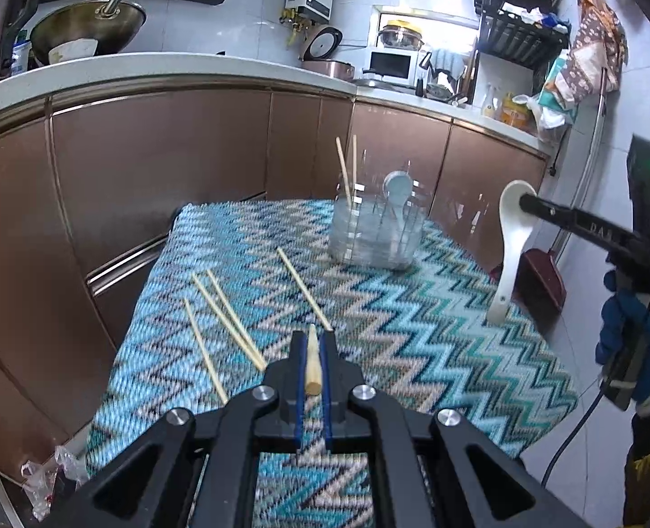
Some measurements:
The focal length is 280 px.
**Point to a chopstick, then give the depth in meters.**
column 313, row 360, 0.10m

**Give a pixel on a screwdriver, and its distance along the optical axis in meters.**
I can't find the screwdriver in this picture.

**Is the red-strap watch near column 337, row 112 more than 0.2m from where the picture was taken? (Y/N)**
I can't answer that: there isn't a red-strap watch in the photo.

**hey which is further back, pixel column 379, row 382 or pixel column 450, row 293**
Between pixel column 379, row 382 and pixel column 450, row 293, the more distant from the lens is pixel column 450, row 293.

**From where this photo was taken, how far away is the zigzag tablecloth near column 408, row 323 (meters)? Round it.**
The camera depth at the zigzag tablecloth near column 408, row 323 is 0.35m.

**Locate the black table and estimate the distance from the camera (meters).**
I can't spot any black table.

**Camera distance of pixel column 199, row 407 (meters)? Round it.**
The camera depth at pixel column 199, row 407 is 0.22m.

